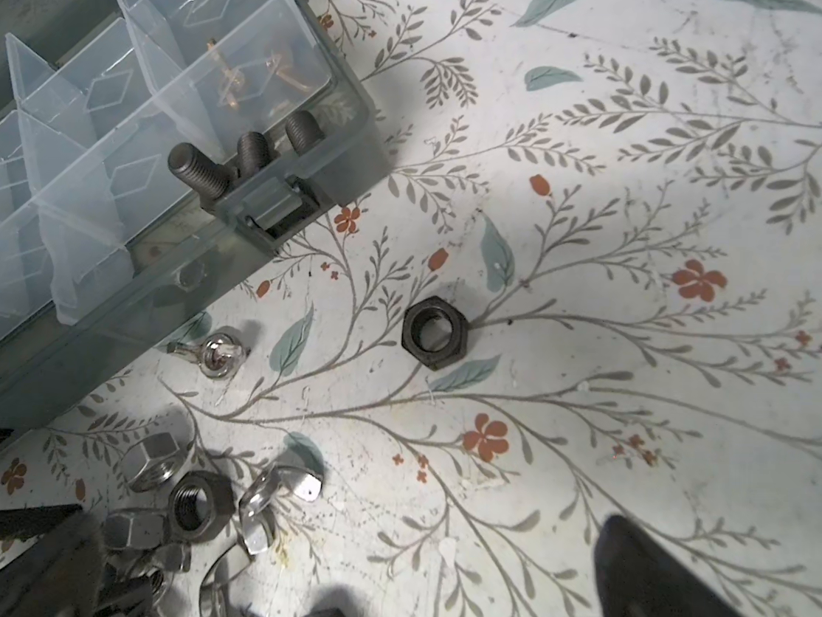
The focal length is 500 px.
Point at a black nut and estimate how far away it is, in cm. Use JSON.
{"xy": [431, 314], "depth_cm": 19.8}
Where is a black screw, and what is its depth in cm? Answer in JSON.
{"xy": [195, 169], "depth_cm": 23.1}
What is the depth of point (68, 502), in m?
0.245
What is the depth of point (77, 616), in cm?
8.8
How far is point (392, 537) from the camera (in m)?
0.186
